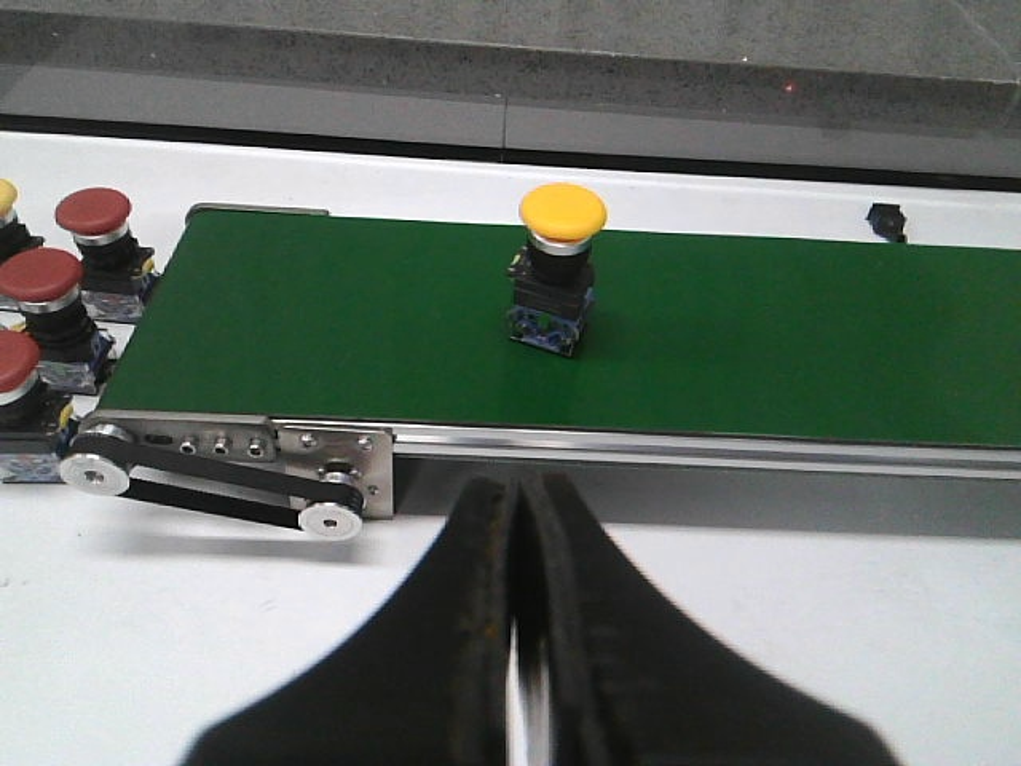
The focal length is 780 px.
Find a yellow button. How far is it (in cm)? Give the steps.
Pixel: (559, 211)
Endpoints: (520, 211), (605, 211)
Size in the image = 605 - 520 = 85 px
Physical size ~ 3.6 cm
Depth = focal length * physical size / size in the image = 780 * 3.6 / 85 = 33.0 cm
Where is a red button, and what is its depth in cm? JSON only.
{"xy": [93, 211], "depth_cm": 42.3}
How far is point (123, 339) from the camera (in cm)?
46.1
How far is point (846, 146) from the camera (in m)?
0.612
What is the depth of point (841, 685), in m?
0.342
